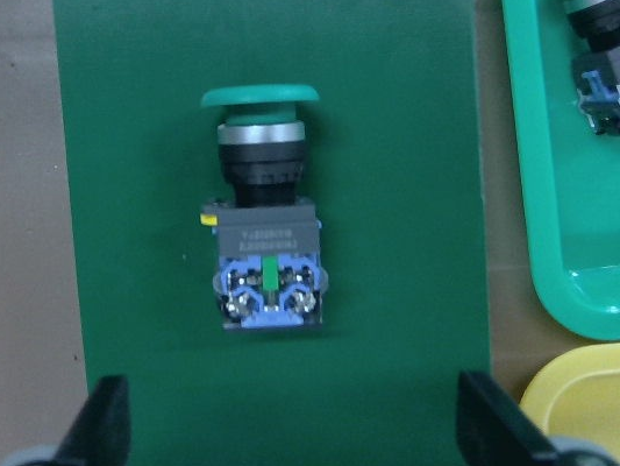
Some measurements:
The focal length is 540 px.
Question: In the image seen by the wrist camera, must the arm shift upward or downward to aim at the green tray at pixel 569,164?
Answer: In the camera picture, the jaws need to travel toward the green tray at pixel 569,164 by going up.

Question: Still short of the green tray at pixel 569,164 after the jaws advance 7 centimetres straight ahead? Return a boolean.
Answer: True

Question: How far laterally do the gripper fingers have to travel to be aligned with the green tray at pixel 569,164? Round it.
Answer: The sideways correction needed to align the end effector with the green tray at pixel 569,164 is 14 centimetres right.

